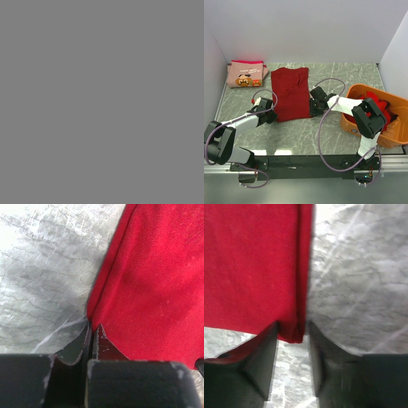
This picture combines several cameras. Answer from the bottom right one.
The shirt at (x=231, y=259) lies at a distance from the spot at (x=286, y=279) of about 0.05 m.
Between the spot at (x=314, y=248) and the spot at (x=223, y=270), the one lying at greater depth is the spot at (x=223, y=270).
The straight-line distance between the spot at (x=223, y=270) and the spot at (x=314, y=248) is 0.08 m.
